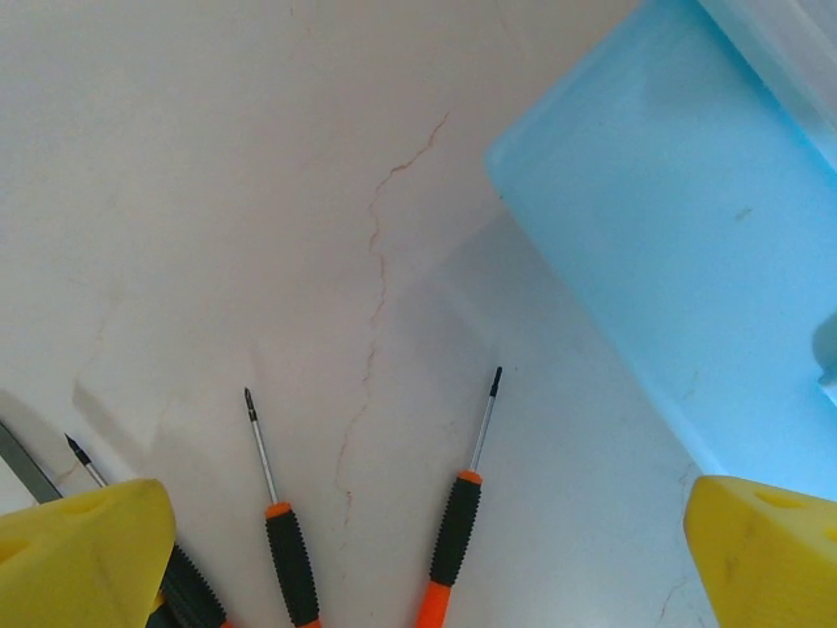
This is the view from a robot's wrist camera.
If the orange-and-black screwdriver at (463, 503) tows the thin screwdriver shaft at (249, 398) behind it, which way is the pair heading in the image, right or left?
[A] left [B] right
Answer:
B
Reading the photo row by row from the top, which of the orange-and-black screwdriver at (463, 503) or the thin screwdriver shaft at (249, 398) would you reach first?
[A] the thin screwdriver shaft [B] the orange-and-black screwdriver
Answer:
A
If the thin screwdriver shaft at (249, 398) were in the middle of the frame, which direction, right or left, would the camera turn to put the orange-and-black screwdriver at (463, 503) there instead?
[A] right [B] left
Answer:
A
